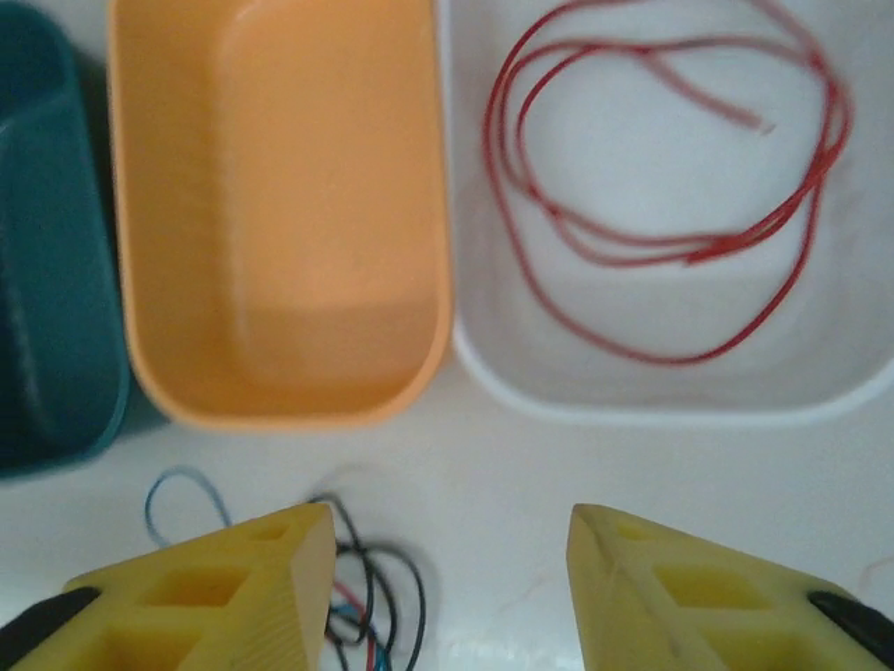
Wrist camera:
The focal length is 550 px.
Which side should the gripper move toward to decrease its distance from the white plastic tub @ 606,154?
Options: left | right
right
Would you say the gripper sits to the left of the teal tray @ 63,352?
Options: No | Yes
No
So in this frame, is the orange bin @ 277,122 off to the right or the left of the gripper?
Options: left | right
left
In the camera image, is the teal tray @ 63,352 up or down from the white plastic tub @ 606,154?
Options: up | down
down
Which way in the image should the gripper move, vertically, to close in on the orange bin @ 277,122? Reply with up or down.
Options: up | down
up
